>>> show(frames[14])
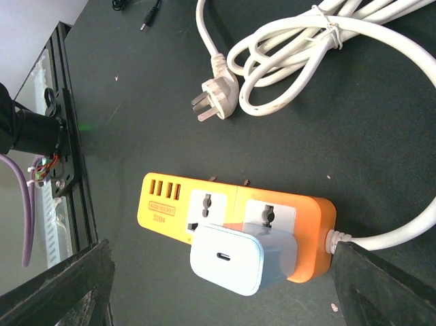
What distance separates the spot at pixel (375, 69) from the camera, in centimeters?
17.0
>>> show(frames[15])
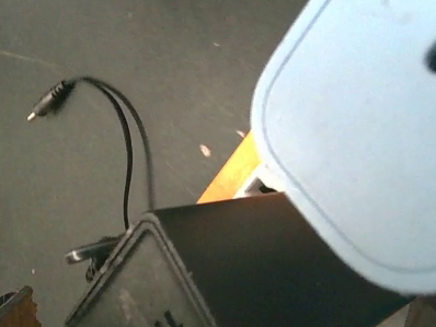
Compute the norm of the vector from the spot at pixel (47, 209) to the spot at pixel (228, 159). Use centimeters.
13.6
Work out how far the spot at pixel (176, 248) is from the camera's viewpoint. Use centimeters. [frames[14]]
24.6
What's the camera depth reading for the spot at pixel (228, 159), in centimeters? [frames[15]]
14.4
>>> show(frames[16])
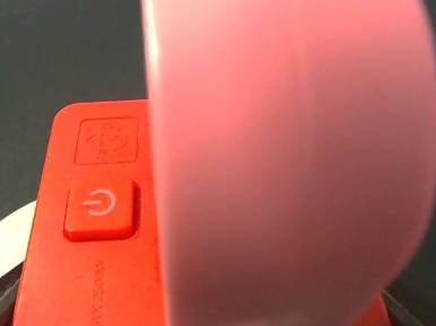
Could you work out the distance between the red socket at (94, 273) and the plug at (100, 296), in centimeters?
0.4
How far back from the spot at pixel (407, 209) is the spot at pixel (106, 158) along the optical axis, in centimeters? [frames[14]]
20.4
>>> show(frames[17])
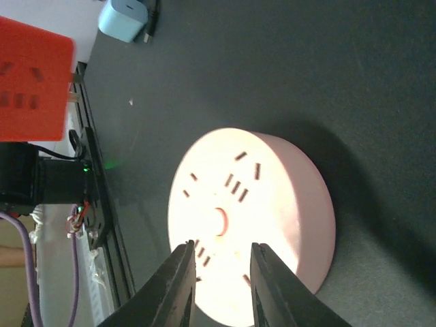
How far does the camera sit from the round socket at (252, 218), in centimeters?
12.3
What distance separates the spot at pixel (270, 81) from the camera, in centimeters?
15.9
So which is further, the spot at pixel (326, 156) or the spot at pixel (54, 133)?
spot at pixel (54, 133)
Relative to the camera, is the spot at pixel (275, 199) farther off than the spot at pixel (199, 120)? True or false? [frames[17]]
false
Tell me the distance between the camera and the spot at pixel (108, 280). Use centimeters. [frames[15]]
7.9
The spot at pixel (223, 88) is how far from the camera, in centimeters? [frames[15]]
14.4
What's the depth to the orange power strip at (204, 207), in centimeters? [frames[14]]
19.3
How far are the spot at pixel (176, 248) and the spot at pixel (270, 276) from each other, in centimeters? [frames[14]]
14.0
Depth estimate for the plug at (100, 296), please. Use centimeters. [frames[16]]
6.8
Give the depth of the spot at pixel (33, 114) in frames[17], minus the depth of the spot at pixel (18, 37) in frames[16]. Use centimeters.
-12.0
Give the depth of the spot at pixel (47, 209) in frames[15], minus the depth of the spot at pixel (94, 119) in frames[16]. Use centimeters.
14.6
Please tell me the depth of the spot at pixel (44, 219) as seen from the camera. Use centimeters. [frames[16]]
7.8
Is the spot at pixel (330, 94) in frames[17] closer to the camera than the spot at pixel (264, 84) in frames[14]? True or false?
true
